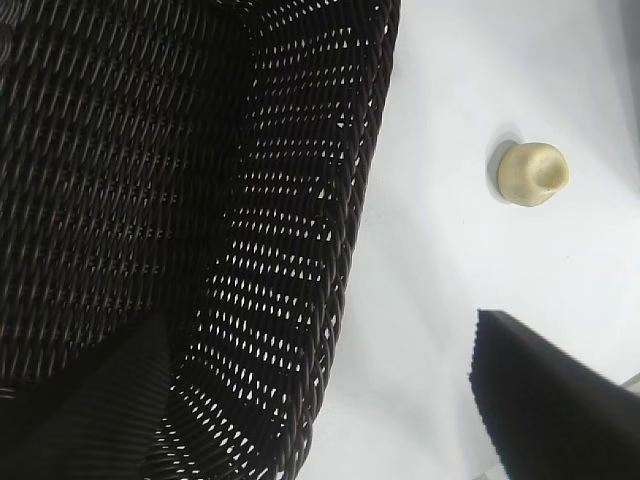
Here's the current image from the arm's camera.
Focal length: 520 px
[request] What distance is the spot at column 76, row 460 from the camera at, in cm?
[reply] 7.5cm.
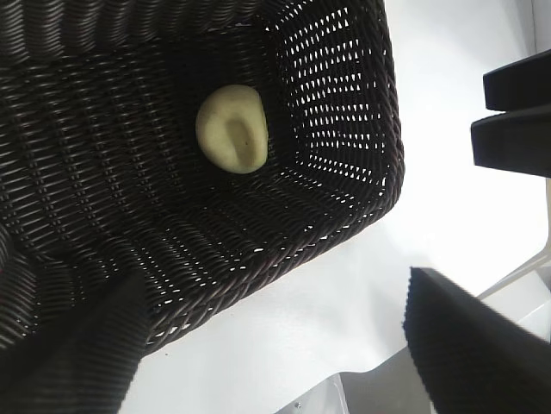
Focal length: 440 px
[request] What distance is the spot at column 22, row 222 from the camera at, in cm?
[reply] 27.5cm.
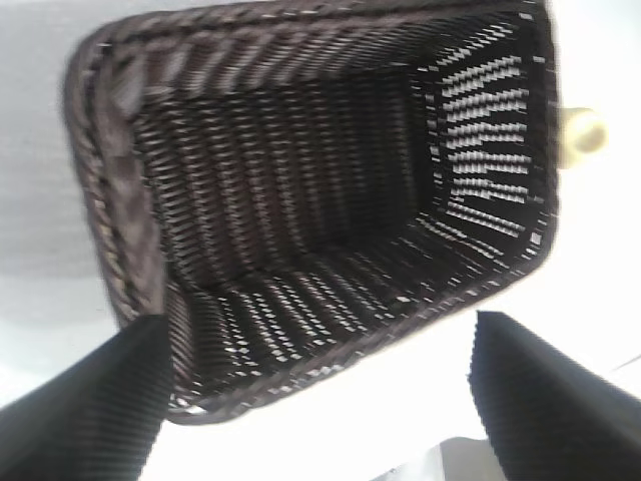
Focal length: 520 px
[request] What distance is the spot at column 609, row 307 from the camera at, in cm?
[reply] 60.5cm.
